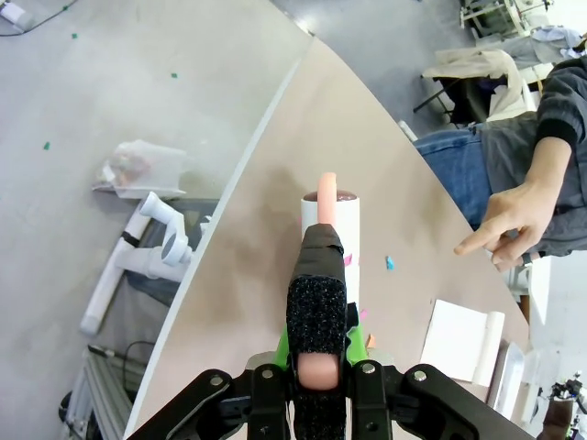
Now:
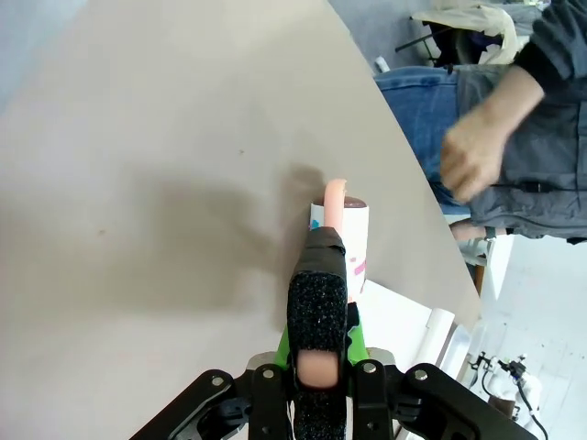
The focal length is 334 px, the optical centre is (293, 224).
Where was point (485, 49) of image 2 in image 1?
[494, 92]
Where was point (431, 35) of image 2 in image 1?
[443, 90]
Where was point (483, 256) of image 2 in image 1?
[526, 287]
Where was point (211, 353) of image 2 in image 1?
hidden
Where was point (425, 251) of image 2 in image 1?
[474, 279]
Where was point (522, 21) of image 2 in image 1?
[521, 54]
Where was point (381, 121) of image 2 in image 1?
[430, 185]
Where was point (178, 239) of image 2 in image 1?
hidden
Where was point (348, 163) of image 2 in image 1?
[416, 218]
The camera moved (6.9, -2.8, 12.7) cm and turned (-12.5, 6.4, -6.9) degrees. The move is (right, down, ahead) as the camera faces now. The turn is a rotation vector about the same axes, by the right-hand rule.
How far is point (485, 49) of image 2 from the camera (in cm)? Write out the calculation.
Match in image 1: (494, 92)
Lens distortion: too large to triangulate
Estimated depth ≈ 185.2 cm
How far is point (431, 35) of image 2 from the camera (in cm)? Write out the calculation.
Match in image 1: (443, 90)
Lens distortion: too large to triangulate
Estimated depth ≈ 196.5 cm
